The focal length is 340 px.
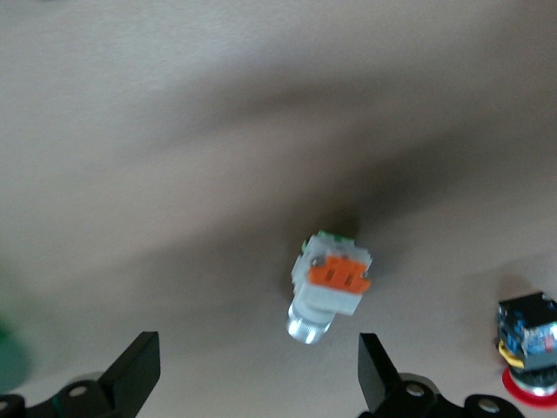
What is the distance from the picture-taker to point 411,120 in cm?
18.3

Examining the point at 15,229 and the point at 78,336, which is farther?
the point at 78,336

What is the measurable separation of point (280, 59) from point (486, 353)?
10.49 inches

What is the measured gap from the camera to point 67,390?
0.10m

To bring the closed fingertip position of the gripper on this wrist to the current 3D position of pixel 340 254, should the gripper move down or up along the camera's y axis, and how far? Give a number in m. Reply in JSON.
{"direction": "up", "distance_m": 0.039}

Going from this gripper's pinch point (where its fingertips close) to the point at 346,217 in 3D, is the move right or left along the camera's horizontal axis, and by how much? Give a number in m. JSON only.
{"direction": "right", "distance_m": 0.050}

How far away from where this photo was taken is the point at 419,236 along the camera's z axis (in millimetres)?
214

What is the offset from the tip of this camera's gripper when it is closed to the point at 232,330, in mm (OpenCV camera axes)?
(-24, 20, 72)

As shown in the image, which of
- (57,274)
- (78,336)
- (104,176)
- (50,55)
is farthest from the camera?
(78,336)

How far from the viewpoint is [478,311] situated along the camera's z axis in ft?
0.81

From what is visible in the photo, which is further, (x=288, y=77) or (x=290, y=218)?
(x=290, y=218)

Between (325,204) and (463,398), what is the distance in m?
0.23

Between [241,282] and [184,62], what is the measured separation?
13.3 centimetres

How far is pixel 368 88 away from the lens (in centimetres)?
17.4

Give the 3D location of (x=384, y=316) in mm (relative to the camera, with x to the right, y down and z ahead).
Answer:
(74, 74, 241)

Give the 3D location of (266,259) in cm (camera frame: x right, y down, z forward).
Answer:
(-0.9, 3.0, 21.3)

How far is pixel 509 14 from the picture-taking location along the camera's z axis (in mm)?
164

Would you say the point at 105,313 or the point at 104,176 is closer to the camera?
the point at 104,176

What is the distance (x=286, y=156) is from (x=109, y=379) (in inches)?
5.09

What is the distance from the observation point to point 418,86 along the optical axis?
0.17m

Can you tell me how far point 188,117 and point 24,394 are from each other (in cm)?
23.9

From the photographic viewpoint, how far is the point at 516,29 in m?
0.17

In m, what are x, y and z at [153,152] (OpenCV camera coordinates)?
(-0.068, -0.032, 0.180)

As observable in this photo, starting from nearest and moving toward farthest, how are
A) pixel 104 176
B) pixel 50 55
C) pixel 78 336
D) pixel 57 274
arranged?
pixel 50 55
pixel 104 176
pixel 57 274
pixel 78 336

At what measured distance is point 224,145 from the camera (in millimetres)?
181

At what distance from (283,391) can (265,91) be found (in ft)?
0.74

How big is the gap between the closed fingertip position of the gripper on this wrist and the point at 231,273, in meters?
0.06
